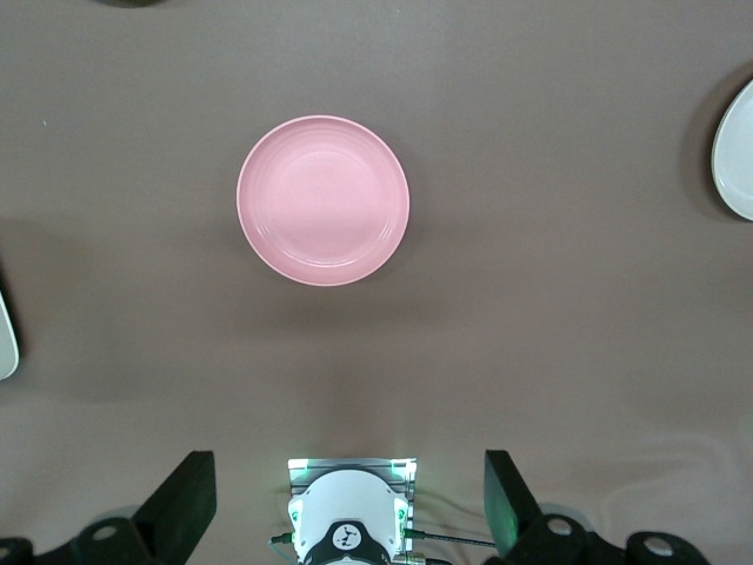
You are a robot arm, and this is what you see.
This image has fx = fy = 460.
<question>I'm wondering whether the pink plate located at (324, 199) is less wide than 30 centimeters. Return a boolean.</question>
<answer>true</answer>
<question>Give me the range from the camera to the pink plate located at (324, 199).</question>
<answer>21.5 inches</answer>
